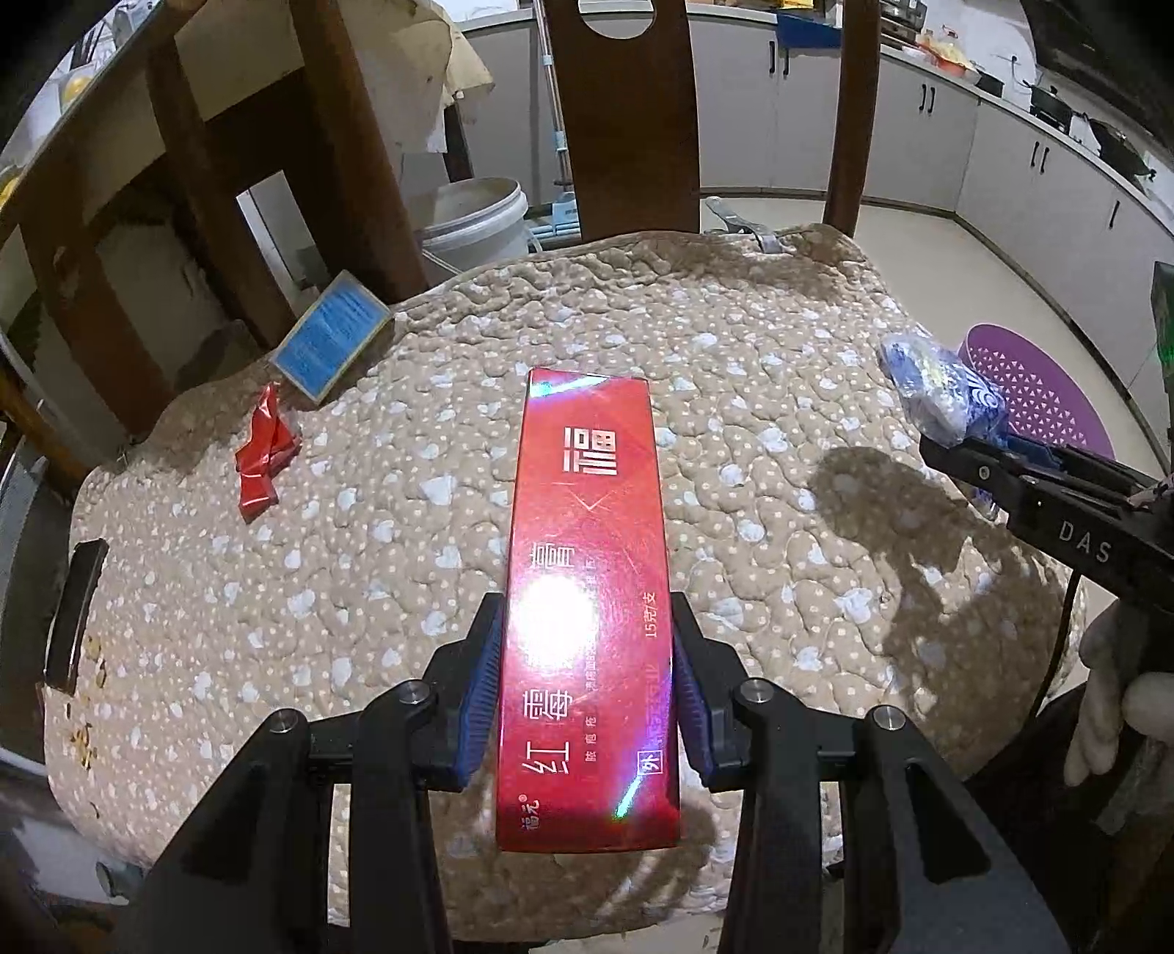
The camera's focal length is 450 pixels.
Prompt: How far back from the lens is the long red glossy carton?
Options: 8 inches | 16 inches | 33 inches | 4 inches
Response: 4 inches

Prompt: Check whether the width of the long red glossy carton is under 1 inch.
Options: Yes | No
Response: No

